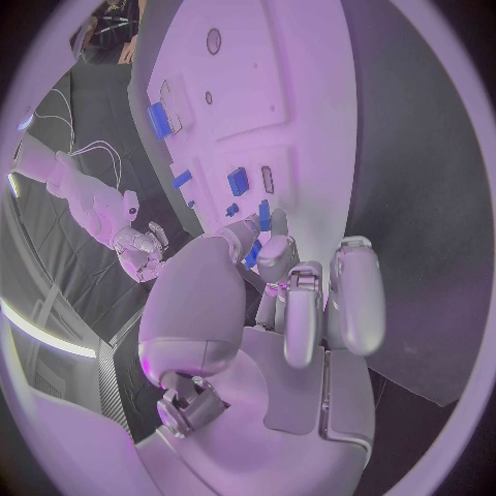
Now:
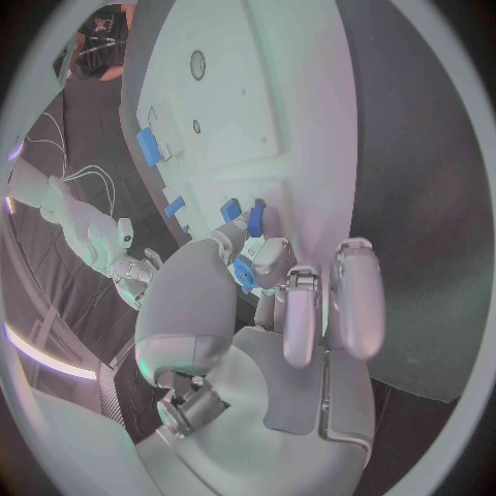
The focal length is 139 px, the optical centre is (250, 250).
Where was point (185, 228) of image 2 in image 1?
[190, 204]
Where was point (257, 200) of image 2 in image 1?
[264, 168]
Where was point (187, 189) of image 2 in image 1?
[195, 162]
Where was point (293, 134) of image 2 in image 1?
[300, 105]
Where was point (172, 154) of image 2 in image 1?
[182, 126]
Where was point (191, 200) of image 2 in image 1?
[198, 173]
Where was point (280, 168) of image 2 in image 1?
[286, 137]
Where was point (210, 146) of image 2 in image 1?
[221, 116]
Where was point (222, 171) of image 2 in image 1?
[231, 141]
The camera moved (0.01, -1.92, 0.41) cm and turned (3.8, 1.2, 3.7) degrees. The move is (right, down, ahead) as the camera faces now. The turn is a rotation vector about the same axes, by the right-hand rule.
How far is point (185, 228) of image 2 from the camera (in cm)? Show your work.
Same point in image 1: (190, 204)
Lens distortion: too large to triangulate
Depth by eye ≈ 30.1 cm
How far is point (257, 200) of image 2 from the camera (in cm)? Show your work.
Same point in image 1: (264, 168)
Lens distortion: too large to triangulate
Depth by eye ≈ 12.5 cm
